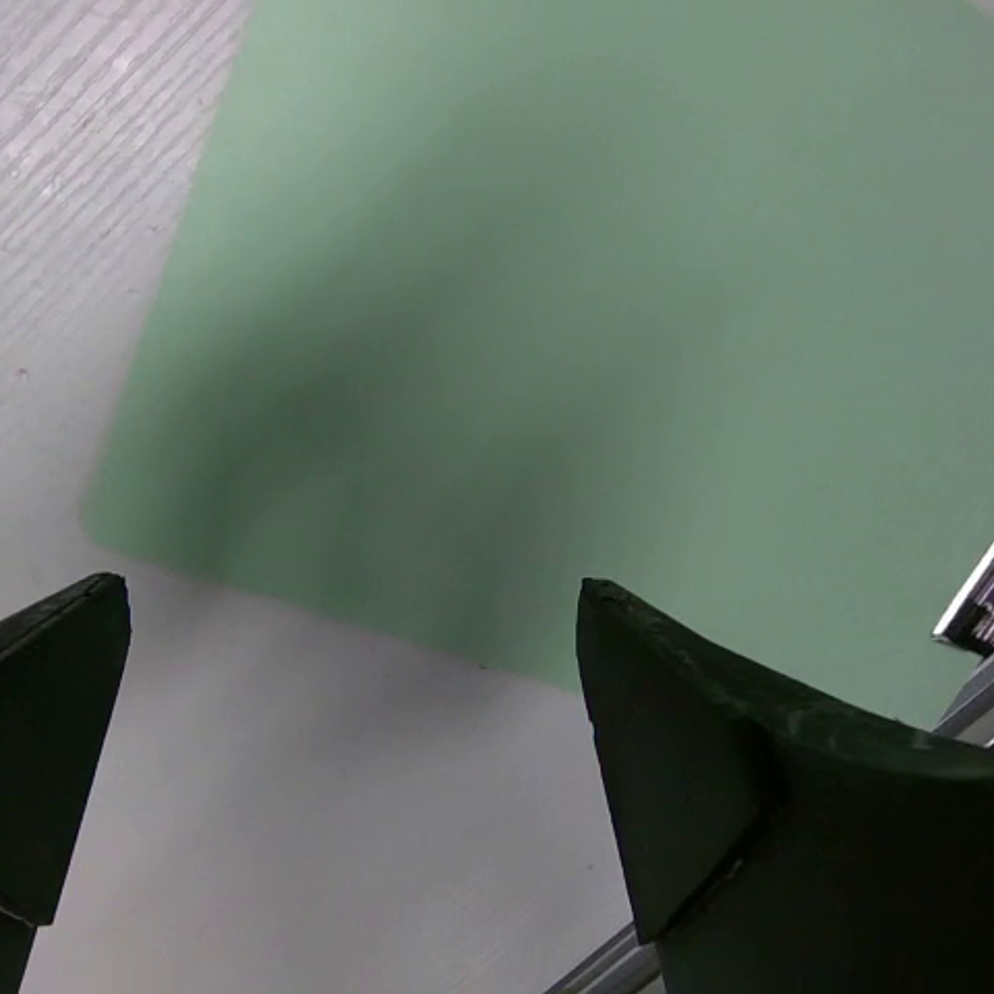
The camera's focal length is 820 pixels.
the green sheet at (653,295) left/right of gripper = right
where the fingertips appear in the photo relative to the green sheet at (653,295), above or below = below
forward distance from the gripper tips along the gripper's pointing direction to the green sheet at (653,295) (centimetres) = 10.6
